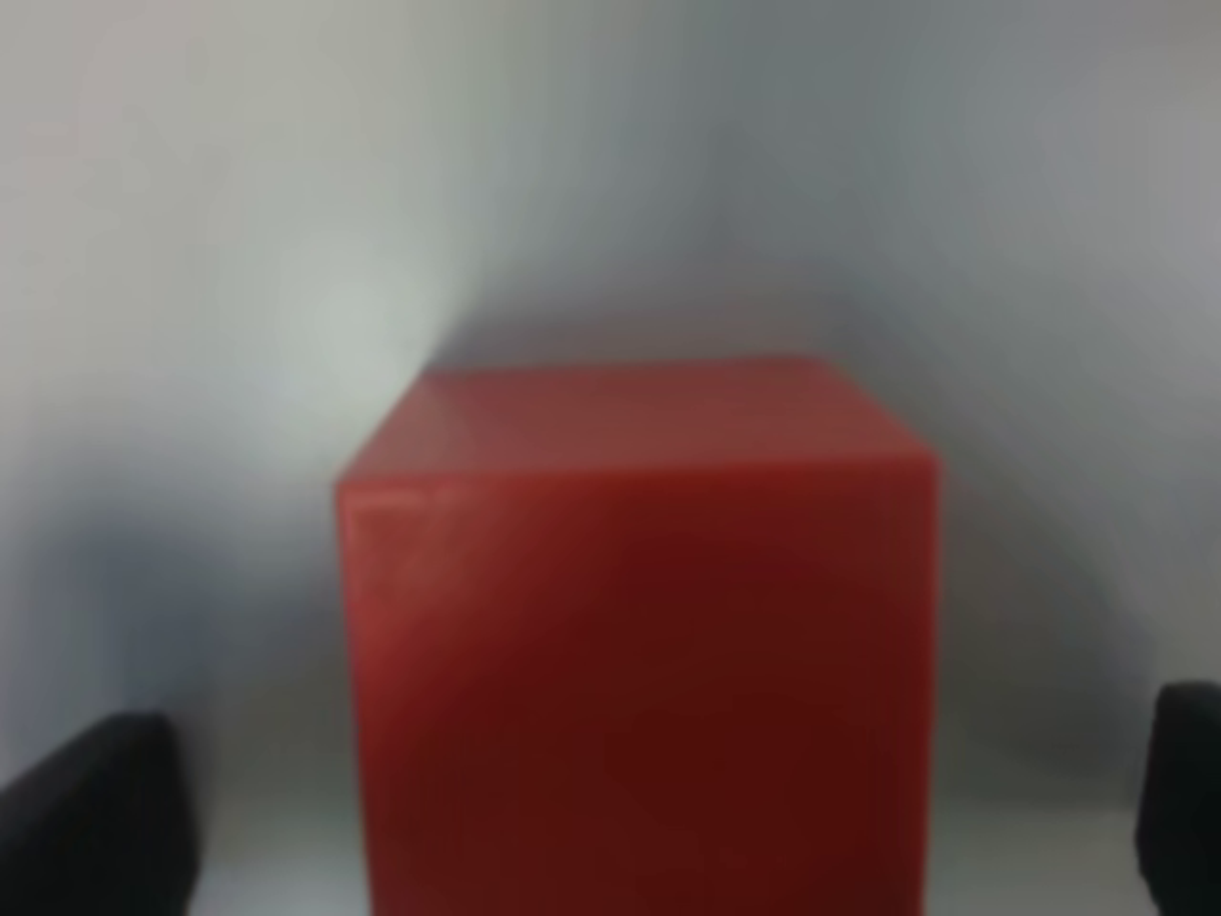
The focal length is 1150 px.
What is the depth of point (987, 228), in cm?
12.5
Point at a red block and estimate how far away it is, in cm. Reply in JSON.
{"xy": [638, 642], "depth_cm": 8.8}
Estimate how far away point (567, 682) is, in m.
0.089
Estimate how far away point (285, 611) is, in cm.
13.4
